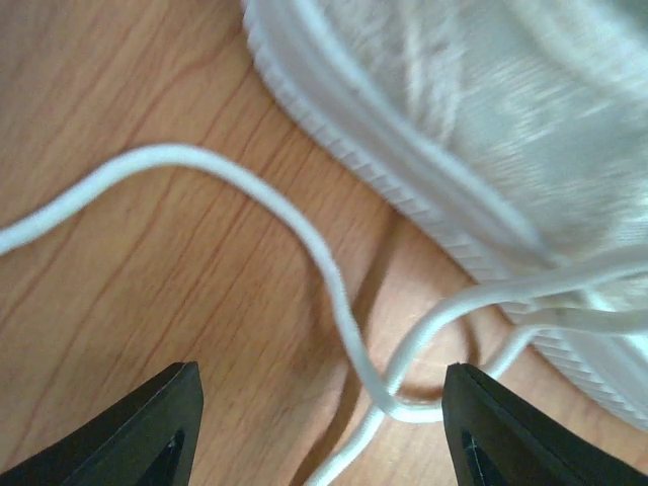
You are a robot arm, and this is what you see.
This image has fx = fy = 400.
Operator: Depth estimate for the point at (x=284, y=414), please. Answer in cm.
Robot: About 11.8 cm
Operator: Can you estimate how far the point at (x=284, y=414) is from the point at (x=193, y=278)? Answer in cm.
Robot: About 4.9 cm
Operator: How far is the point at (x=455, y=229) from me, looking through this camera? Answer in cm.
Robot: About 10.7 cm
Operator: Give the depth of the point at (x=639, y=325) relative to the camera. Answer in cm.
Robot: About 7.8 cm
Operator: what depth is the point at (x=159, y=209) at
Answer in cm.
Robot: About 10.9 cm
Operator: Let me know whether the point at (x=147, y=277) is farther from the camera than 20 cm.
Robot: No
